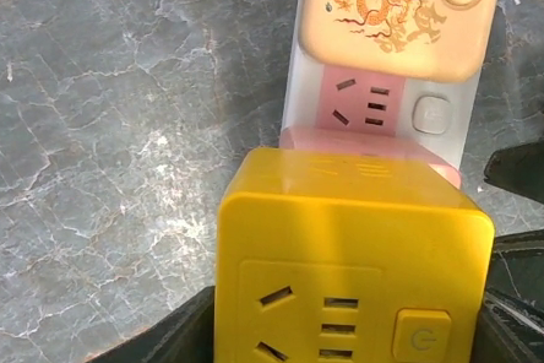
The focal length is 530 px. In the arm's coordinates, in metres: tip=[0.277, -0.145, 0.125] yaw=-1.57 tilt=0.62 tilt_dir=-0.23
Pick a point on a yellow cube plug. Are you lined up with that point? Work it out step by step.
Yellow cube plug: at (355, 240)
Spot straight below the gripper: (340, 296)
Offset right in the picture ≈ -0.001 m
Offset up in the picture ≈ 0.027 m
Picture right, in the arm's axes = (cos(yaw), sin(yaw)) = (cos(-1.57), sin(-1.57)) = (0.001, -1.000)
Picture up, in the arm's axes = (-sin(yaw), cos(yaw)) = (1.000, 0.001)
Move = offset right × picture right + offset up × picture up = -0.001 × (0.001, -1.000) + 0.027 × (1.000, 0.001) = (0.027, 0.001) m
New position = tip + move = (0.277, -0.145) + (0.027, 0.001) = (0.304, -0.144) m
Length of the move = √(0.027² + 0.001²) = 0.027 m
Lined up (within 0.02 m)? 0.027 ≥ 0.02, so no
